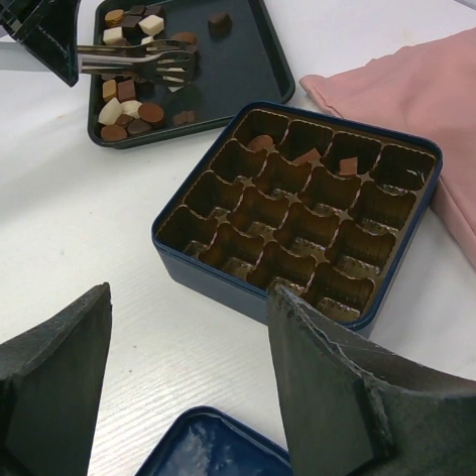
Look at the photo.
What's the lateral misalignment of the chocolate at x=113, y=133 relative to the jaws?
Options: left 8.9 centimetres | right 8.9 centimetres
left 8.9 centimetres

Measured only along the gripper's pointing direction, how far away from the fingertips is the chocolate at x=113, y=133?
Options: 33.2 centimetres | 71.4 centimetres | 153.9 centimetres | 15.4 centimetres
33.2 centimetres

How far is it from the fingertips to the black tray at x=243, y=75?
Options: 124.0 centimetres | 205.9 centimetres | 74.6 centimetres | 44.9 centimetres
44.9 centimetres

